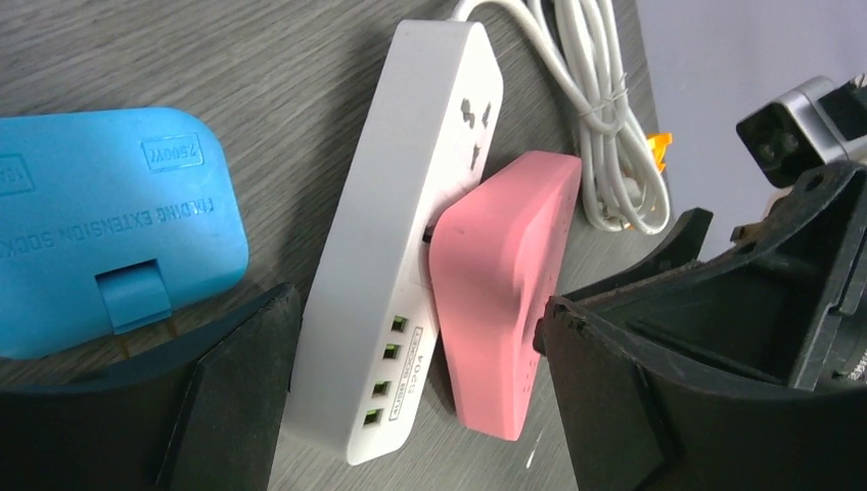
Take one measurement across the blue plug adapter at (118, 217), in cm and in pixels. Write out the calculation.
Physical size ~ 5.7 cm
Opposite edges: (111, 110), (126, 332)
Size in pixels = sqrt((126 - 111)**2 + (332 - 110)**2) = 223 px
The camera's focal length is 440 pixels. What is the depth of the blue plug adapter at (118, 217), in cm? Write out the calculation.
Distance from the camera = focal length * physical size / size in pixels = 440 * 5.7 / 223 = 11.2 cm
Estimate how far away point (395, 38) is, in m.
0.156
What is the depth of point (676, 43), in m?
0.386
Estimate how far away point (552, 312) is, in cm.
13.8
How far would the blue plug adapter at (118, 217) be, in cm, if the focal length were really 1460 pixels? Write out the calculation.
Distance from the camera = focal length * physical size / size in pixels = 1460 * 5.7 / 223 = 37.3 cm
